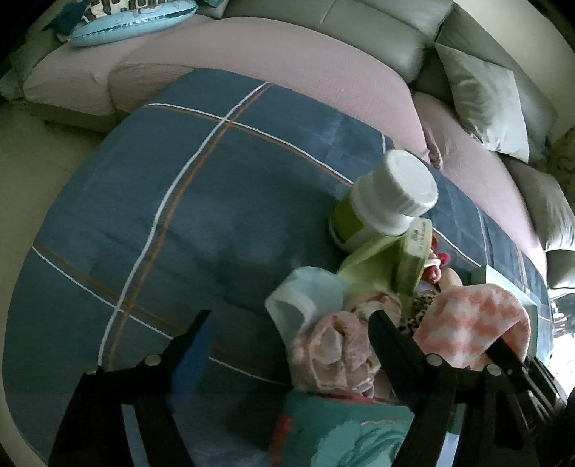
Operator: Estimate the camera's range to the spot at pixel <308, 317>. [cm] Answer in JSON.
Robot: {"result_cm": 12.1}
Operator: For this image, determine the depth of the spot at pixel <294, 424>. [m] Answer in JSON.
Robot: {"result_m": 0.096}
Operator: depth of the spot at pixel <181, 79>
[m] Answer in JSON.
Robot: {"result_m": 0.265}
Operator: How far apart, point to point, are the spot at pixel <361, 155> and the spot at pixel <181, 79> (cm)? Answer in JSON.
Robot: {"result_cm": 28.4}
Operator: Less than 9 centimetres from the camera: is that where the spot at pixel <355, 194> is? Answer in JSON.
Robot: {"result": false}
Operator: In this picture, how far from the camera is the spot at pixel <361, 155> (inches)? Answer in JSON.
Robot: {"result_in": 10.6}
